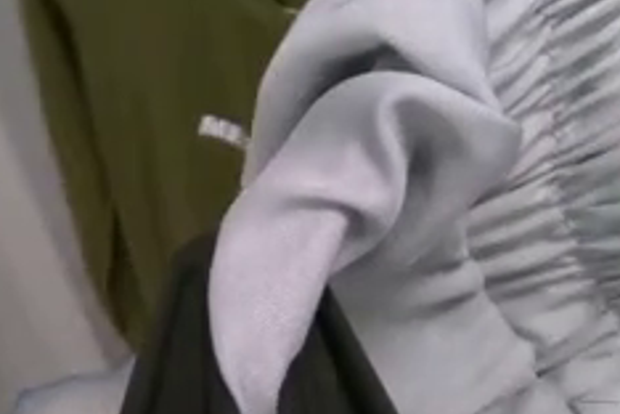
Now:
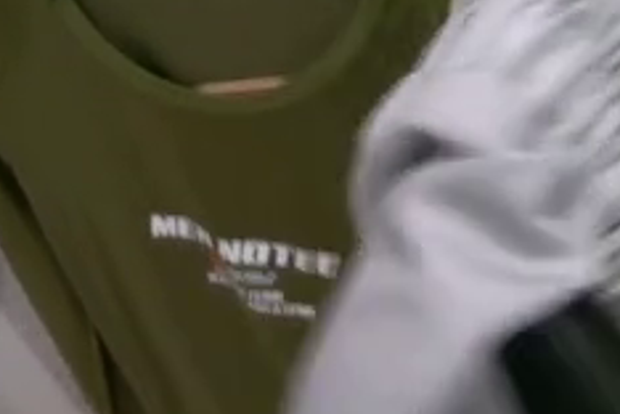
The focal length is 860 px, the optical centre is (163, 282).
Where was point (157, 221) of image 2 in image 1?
[208, 121]
